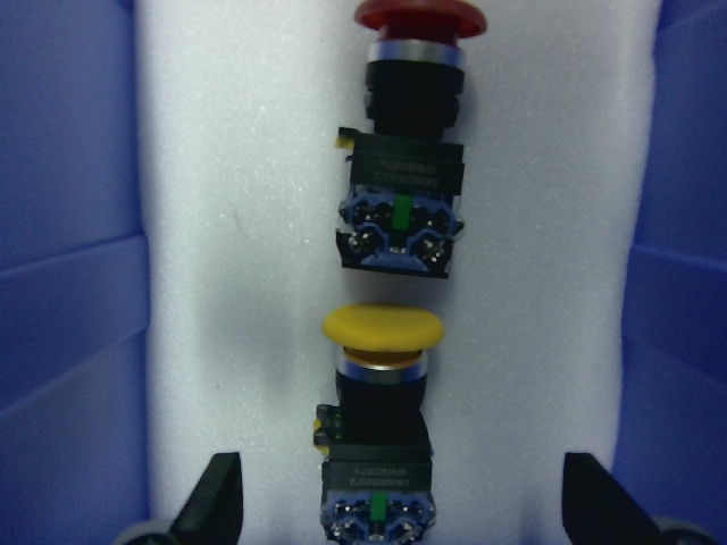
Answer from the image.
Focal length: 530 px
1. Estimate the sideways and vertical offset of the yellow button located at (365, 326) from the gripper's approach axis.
Left by 0.013 metres, up by 0.040 metres.
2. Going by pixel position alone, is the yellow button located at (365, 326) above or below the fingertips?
Above.
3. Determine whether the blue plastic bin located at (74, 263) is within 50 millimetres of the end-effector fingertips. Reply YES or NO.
NO.
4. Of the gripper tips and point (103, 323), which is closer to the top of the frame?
Point (103, 323).
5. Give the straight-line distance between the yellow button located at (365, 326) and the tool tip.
About 0.043 metres.
